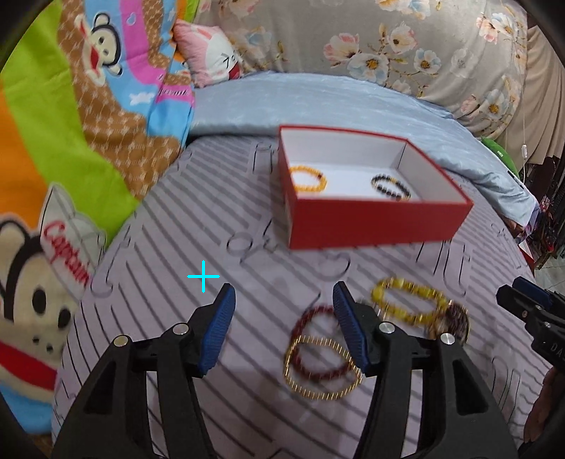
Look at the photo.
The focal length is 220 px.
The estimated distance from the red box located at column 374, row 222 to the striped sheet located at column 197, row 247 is 17.3cm.
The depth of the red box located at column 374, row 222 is 19.1cm.
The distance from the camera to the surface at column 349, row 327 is 8.4cm.
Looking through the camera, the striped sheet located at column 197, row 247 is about 20.6cm away.
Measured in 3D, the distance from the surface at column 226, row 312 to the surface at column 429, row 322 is 18.0cm.
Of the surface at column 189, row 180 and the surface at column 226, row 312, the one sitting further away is the surface at column 189, row 180.
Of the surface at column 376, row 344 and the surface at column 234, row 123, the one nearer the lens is the surface at column 376, row 344.
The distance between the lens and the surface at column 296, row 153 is 32.4cm.
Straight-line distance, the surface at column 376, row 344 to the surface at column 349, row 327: 1.7cm.
